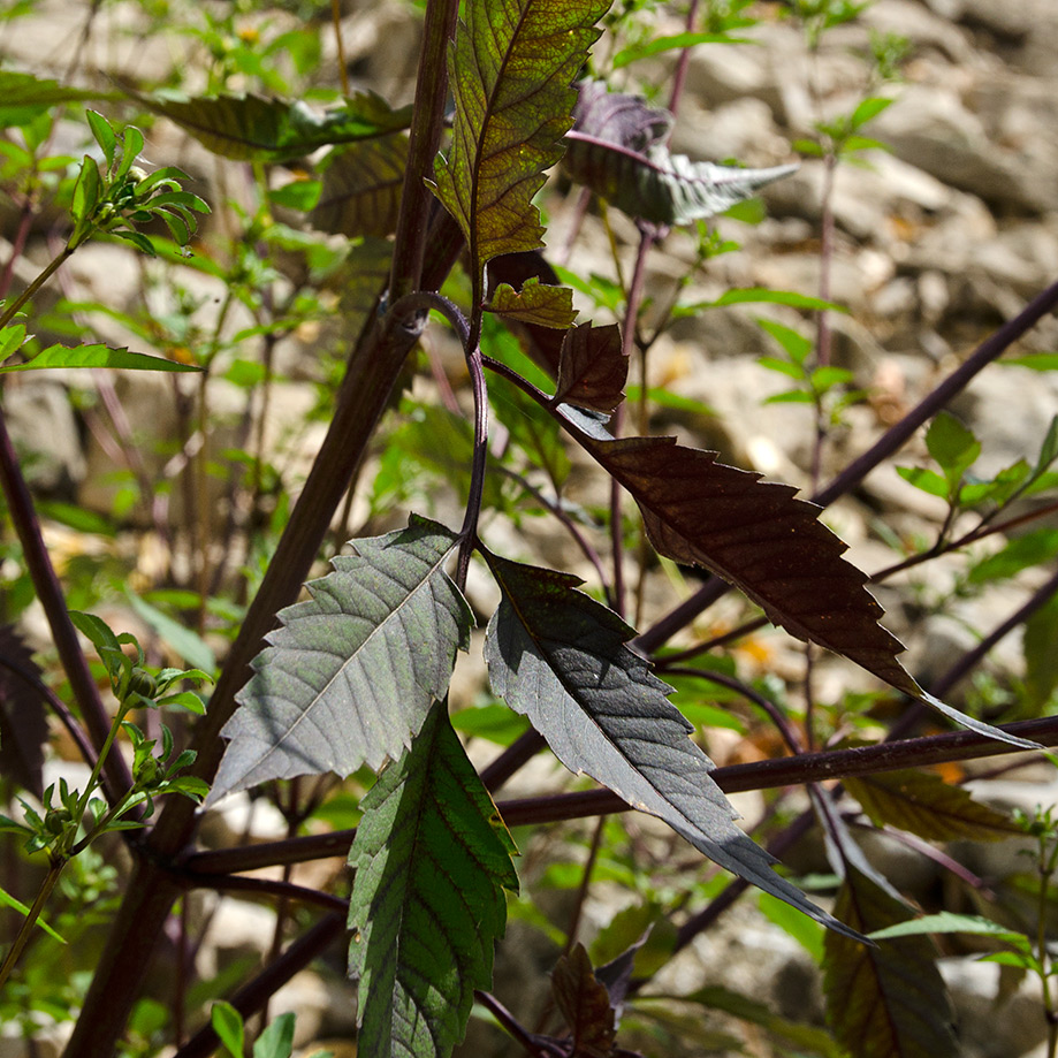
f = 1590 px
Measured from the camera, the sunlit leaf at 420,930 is 0.23 metres away.
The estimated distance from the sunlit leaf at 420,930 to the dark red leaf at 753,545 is 0.07 metres.
